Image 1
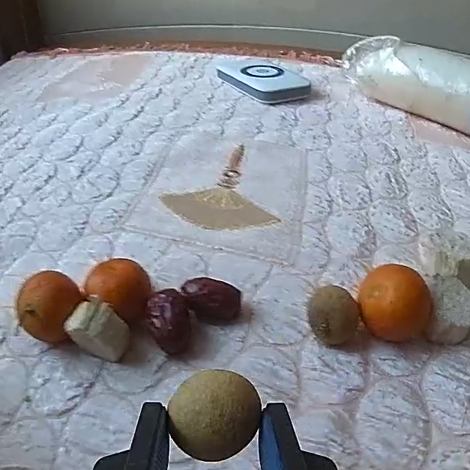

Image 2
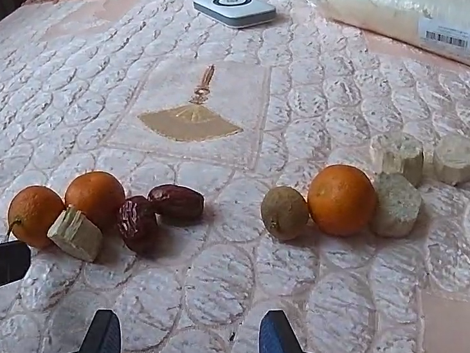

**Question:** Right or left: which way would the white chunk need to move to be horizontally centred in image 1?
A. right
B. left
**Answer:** A.

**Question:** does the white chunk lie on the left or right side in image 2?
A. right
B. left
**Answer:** B.

